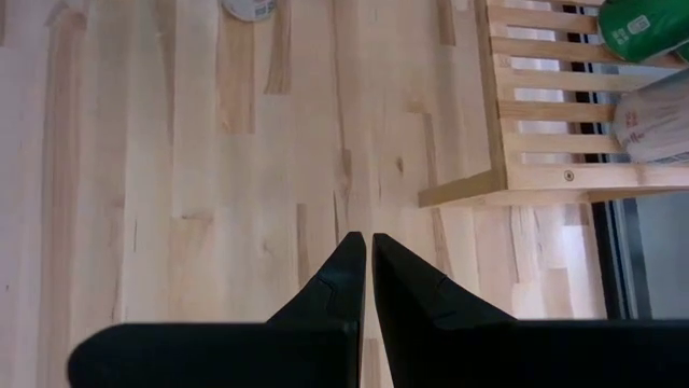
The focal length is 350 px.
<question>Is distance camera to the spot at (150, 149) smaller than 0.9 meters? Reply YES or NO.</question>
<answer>YES.</answer>
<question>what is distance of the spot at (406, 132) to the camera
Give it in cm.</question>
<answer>43.5 centimeters.</answer>
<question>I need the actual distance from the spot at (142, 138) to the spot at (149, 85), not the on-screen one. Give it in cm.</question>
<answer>6.0 centimeters.</answer>
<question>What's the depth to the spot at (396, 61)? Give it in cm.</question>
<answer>44.6 centimeters.</answer>
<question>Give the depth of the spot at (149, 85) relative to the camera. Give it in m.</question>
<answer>0.381 meters.</answer>
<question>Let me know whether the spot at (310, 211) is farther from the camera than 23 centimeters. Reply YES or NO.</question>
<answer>YES.</answer>
